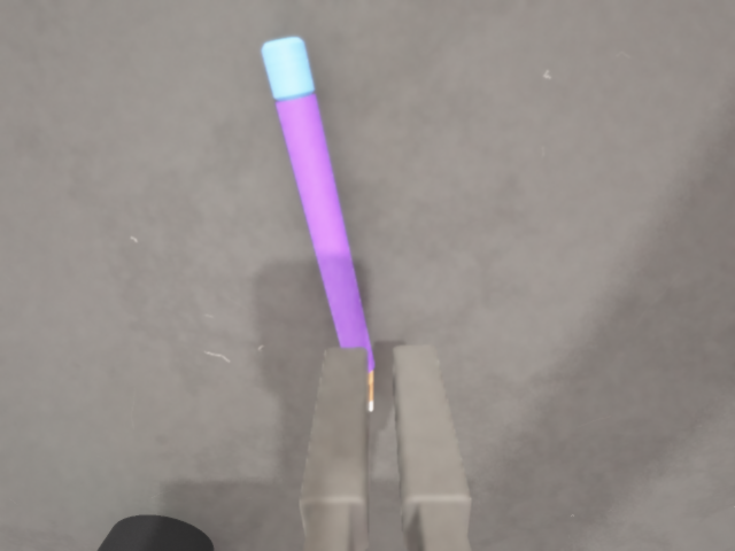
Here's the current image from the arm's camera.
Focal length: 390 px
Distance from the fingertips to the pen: five centimetres.
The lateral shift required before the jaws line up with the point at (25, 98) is nine centimetres left.
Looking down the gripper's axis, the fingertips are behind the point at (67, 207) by three centimetres.
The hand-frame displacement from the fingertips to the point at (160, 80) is five centimetres left, six centimetres up and three centimetres forward.
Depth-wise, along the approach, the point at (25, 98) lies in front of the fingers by three centimetres.
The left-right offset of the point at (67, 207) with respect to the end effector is nine centimetres left.
